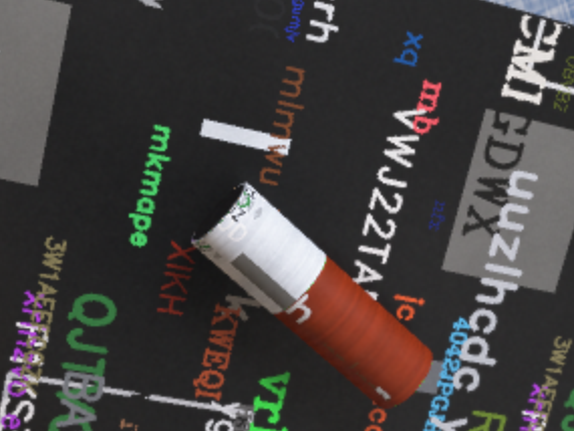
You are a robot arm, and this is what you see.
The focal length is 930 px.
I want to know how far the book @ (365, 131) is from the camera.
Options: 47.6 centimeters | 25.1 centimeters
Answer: 25.1 centimeters
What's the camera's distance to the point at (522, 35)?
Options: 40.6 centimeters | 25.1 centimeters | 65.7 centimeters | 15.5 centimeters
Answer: 25.1 centimeters
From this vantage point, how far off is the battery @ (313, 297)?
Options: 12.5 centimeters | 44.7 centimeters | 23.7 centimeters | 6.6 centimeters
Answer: 23.7 centimeters
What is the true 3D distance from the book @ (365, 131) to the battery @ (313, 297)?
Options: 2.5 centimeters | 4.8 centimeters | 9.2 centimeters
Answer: 4.8 centimeters
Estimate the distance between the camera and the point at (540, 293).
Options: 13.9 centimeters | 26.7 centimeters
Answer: 26.7 centimeters
